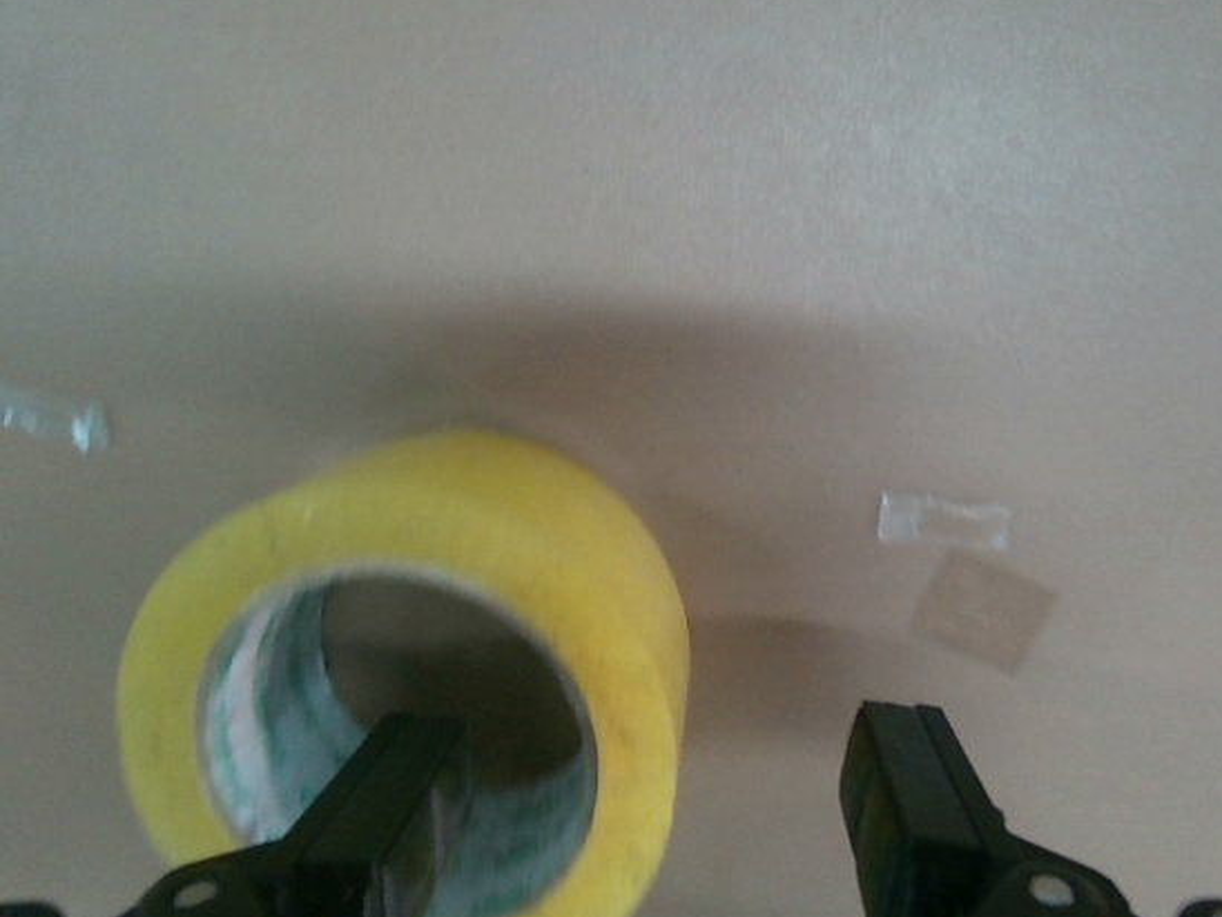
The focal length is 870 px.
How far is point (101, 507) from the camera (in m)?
0.205
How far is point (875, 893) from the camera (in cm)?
13.5
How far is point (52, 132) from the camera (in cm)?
18.7
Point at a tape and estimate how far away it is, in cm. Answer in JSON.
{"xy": [478, 534], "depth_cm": 13.6}
